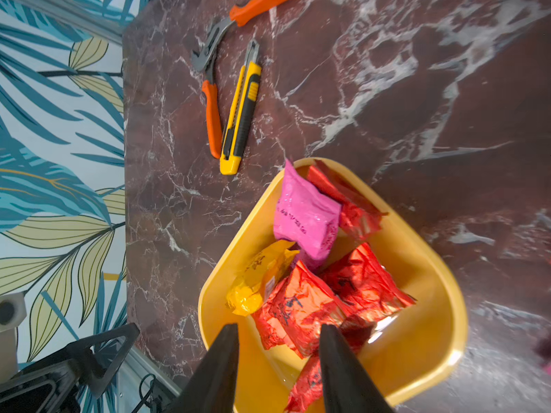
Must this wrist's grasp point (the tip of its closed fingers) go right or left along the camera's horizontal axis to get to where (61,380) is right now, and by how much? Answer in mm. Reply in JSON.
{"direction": "left", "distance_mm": 167}

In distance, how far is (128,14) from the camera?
1.766 ft

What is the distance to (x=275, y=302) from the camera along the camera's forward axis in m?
0.221

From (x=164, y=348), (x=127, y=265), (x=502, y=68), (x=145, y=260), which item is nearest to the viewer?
(x=502, y=68)

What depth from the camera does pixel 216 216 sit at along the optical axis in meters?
0.356

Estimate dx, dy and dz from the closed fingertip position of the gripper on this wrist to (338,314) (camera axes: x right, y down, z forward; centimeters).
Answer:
(4.8, 2.9, 8.7)

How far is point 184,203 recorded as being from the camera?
41.0 cm

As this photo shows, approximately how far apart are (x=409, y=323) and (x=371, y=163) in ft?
0.426

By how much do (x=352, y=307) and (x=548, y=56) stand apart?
208 mm

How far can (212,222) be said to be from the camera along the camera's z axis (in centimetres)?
36.4

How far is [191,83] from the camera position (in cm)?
38.7

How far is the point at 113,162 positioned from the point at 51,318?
0.361m

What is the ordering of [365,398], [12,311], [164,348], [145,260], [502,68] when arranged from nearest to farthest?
[365,398]
[502,68]
[12,311]
[164,348]
[145,260]

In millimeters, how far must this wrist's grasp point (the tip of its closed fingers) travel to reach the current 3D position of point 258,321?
190

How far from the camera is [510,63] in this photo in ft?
0.513

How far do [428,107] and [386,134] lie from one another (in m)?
0.035

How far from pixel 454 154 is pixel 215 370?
0.676ft

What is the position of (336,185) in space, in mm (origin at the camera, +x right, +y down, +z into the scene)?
(39, -12, 148)

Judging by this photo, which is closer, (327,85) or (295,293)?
(295,293)

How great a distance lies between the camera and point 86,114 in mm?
563

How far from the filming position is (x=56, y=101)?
0.521 meters

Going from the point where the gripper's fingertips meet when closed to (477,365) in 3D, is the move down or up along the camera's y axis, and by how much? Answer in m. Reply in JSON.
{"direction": "down", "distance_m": 0.061}

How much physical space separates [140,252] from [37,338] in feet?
0.885

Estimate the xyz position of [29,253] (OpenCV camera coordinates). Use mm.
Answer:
(-519, 92, 493)

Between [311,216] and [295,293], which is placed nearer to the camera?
[311,216]

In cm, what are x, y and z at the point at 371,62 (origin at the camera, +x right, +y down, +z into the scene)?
(8.8, -12.3, 21.1)

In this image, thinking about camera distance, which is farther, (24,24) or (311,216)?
(24,24)
